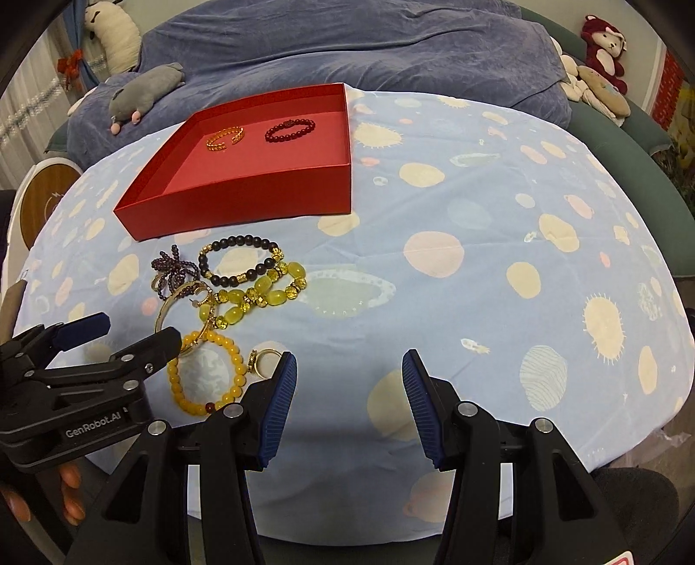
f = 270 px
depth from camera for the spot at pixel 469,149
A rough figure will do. about 11 in
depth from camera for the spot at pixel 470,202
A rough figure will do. about 9 in
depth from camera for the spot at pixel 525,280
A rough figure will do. about 7 in
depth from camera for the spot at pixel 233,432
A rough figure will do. about 3 in
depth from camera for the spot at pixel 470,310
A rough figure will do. about 7 in
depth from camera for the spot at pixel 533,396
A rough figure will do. about 5 in
